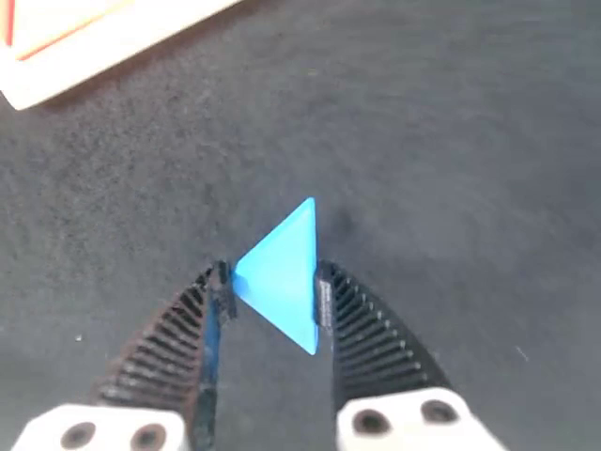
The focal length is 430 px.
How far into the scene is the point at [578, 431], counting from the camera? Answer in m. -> 0.181 m.
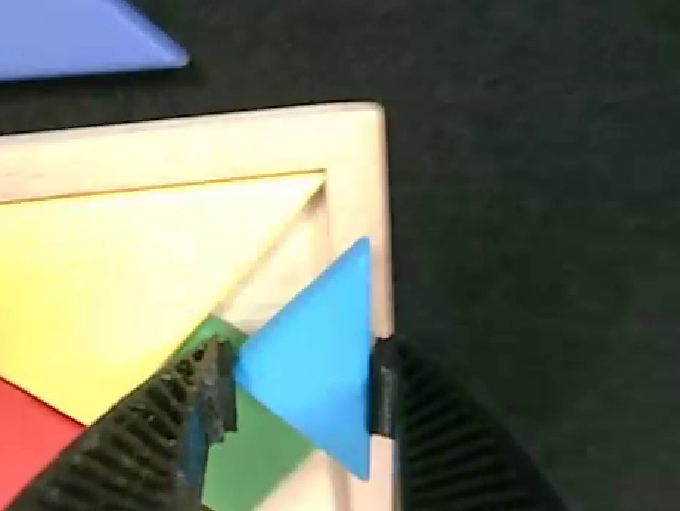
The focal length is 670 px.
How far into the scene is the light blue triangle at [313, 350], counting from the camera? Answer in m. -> 0.129 m.
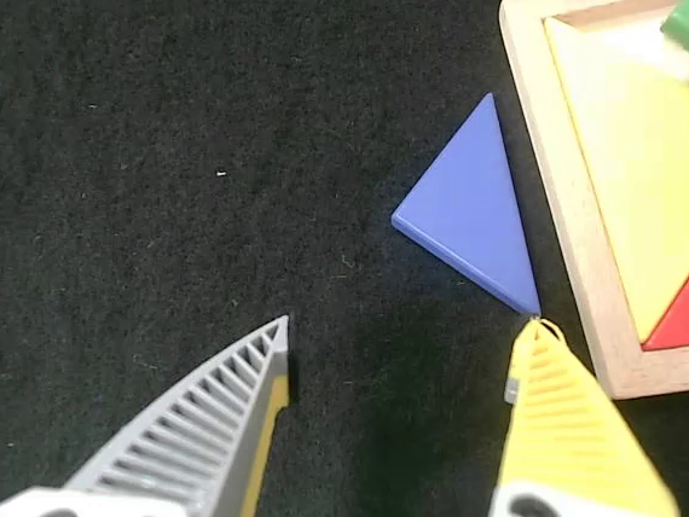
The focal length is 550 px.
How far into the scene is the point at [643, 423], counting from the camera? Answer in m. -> 0.138 m.
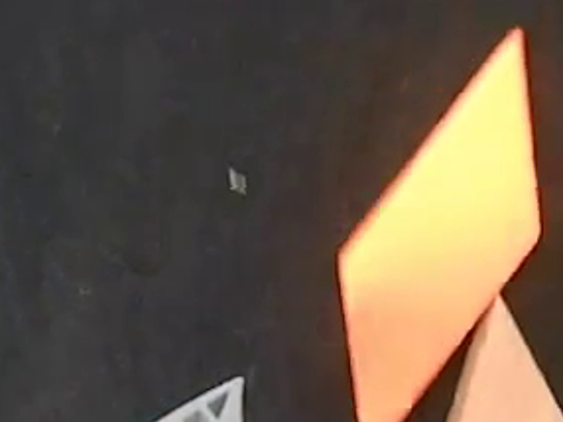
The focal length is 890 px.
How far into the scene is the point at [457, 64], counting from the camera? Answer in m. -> 0.156 m.
